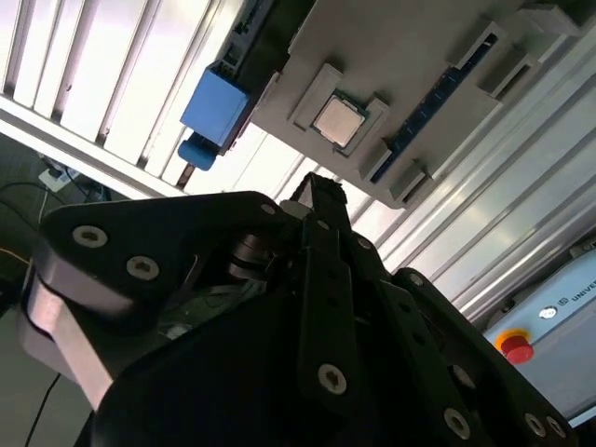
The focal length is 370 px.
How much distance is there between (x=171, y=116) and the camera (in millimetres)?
321

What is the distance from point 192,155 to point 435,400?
0.447ft

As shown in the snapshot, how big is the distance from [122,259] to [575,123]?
1.237ft

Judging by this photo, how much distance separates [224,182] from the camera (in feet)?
1.16

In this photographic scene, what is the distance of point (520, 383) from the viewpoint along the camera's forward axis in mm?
93

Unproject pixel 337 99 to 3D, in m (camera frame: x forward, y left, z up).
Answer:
(0.294, -0.033, 0.098)

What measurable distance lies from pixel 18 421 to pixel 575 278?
3.791 ft

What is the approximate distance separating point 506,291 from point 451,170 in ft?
0.56

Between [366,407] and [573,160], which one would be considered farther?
[573,160]

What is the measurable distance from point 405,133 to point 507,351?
0.26m

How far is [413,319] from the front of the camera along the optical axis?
9.1 centimetres

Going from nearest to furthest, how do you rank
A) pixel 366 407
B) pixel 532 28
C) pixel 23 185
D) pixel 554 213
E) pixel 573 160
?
pixel 366 407 → pixel 532 28 → pixel 573 160 → pixel 554 213 → pixel 23 185

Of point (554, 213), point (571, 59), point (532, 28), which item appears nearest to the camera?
point (532, 28)

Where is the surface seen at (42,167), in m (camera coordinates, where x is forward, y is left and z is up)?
(1.234, 0.856, 0.184)

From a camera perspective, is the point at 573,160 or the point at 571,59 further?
the point at 573,160

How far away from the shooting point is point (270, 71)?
152mm

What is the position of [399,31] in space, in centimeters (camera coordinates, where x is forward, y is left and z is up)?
(27.3, -7.7, 14.2)

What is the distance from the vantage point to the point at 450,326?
0.348ft

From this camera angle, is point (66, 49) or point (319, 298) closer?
point (319, 298)

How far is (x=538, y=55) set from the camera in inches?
11.08

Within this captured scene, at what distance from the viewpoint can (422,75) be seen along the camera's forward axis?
0.29m

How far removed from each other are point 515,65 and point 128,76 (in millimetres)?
301

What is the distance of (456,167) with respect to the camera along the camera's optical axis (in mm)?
338
